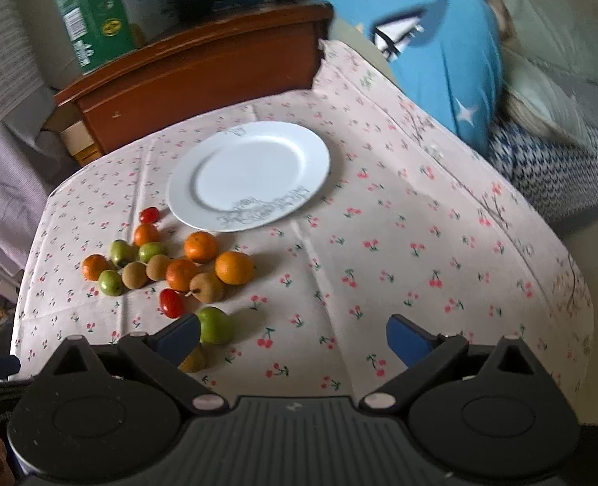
Q: If you stretched a string from the fruit at 171,269 straight to the spot at 74,119, how long would it be?
1: 6.861 meters 2: 1.455 meters 3: 3.159 meters 4: 0.670 meters
A: 4
Q: Between the spot at 345,145 and the spot at 306,152, how far is it?
1: 0.081 meters 2: 0.027 meters 3: 0.056 meters 4: 0.039 meters
A: 3
Q: Depth reading at the fruit at 171,269?
1: 0.248 meters 2: 0.078 meters 3: 0.044 meters 4: 0.139 meters
A: 1
Q: Nearer to camera: the spot at 74,119, or the spot at 199,289?
1: the spot at 74,119 2: the spot at 199,289
A: 2
